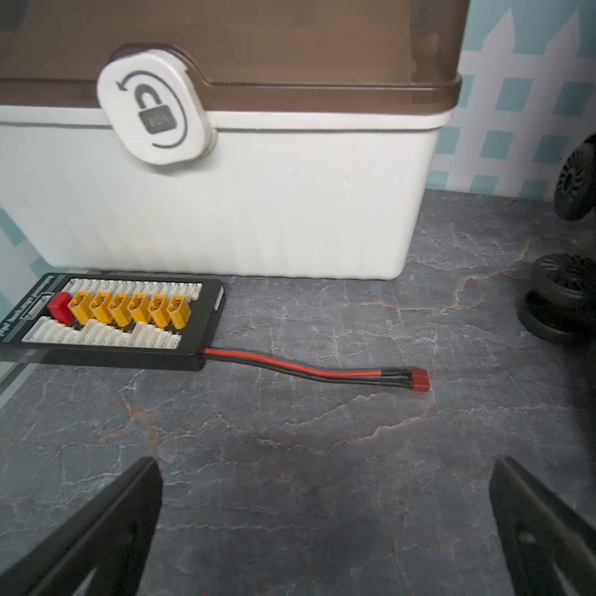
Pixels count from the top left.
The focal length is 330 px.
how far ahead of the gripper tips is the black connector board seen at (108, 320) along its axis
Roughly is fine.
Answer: approximately 0.14 m
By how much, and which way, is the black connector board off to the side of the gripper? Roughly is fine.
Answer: left 0.15 m
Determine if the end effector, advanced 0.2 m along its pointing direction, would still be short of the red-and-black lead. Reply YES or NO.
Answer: NO
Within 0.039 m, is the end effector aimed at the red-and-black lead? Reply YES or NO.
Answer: NO
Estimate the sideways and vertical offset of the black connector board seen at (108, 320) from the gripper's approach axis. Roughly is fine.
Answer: left 0.15 m and down 0.03 m
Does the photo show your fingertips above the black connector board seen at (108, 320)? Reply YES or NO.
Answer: NO
